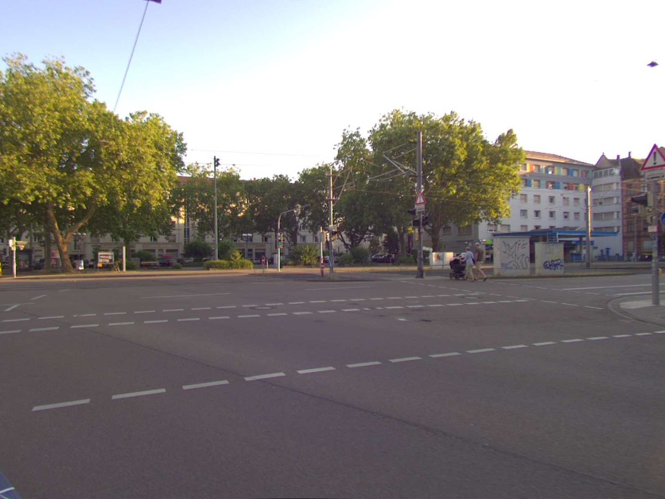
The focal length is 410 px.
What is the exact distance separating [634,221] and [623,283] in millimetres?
76200

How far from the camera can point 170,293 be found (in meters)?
15.7

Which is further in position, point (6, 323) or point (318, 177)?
point (318, 177)

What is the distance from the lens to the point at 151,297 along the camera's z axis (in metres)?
14.4

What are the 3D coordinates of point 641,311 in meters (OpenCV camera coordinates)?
(7.94, 1.56, 11.35)

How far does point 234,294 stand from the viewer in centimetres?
1533

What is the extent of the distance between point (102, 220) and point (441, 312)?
53351mm

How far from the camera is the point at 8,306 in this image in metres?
11.7

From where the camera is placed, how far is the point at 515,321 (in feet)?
31.4

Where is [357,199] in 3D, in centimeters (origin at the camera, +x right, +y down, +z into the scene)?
(319, -641, 5537)

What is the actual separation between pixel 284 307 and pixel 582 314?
25.0 ft

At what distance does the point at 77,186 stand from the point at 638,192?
93612 mm

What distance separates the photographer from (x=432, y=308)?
37.6 ft

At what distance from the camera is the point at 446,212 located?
194 ft

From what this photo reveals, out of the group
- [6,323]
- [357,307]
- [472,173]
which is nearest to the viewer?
[6,323]

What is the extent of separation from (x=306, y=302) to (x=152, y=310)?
4396 millimetres

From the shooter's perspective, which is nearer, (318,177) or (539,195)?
(318,177)

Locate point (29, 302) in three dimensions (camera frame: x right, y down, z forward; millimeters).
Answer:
(-9961, 1686, 12912)

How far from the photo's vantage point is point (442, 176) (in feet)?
180

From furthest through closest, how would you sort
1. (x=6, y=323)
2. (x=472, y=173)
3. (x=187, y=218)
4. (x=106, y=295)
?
(x=187, y=218), (x=472, y=173), (x=106, y=295), (x=6, y=323)

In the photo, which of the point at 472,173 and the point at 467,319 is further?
the point at 472,173

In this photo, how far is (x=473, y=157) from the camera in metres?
50.9

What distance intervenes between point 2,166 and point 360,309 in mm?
35813
